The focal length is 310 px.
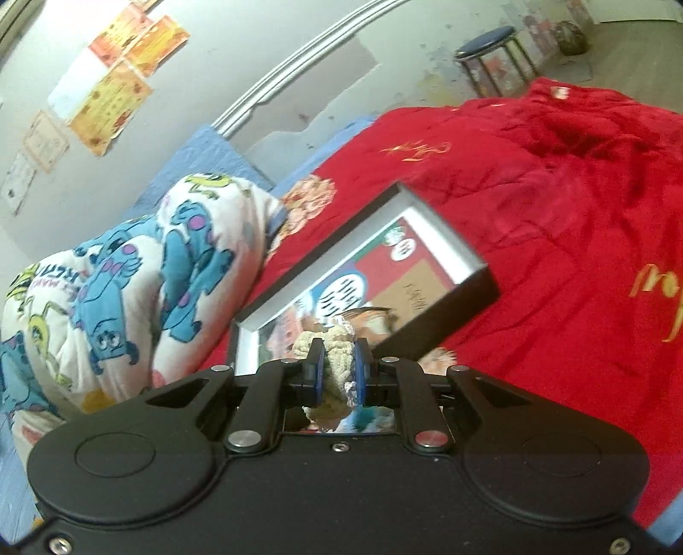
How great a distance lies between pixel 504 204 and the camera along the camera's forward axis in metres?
0.281

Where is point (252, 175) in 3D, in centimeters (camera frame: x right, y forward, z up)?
(-36.3, 124.3, 38.3)

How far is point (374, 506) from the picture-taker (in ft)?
0.127

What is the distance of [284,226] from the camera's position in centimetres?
73.1

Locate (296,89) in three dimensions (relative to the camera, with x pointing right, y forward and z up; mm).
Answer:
(-180, 1174, 746)

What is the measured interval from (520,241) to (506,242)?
14 millimetres

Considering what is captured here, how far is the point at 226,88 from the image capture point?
3.597ft

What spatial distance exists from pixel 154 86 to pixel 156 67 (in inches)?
3.44

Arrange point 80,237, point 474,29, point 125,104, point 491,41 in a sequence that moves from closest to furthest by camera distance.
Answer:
point 491,41 < point 125,104 < point 80,237 < point 474,29

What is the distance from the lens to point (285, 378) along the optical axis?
9.1 centimetres

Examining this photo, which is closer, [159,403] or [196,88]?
[159,403]

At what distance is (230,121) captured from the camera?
3.789 ft

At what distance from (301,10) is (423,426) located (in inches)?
59.71

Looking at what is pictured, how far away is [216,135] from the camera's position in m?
1.152

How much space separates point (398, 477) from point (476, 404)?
0.098 feet

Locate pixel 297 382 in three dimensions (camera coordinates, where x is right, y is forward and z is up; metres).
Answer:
(-0.013, 0.093, -0.035)

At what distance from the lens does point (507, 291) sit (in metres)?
0.226

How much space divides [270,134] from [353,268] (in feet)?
3.396

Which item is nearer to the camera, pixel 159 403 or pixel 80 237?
pixel 159 403

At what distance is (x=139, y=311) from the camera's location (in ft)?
1.721

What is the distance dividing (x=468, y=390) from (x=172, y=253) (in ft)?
1.942

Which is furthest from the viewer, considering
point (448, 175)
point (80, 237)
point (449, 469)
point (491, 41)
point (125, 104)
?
point (80, 237)
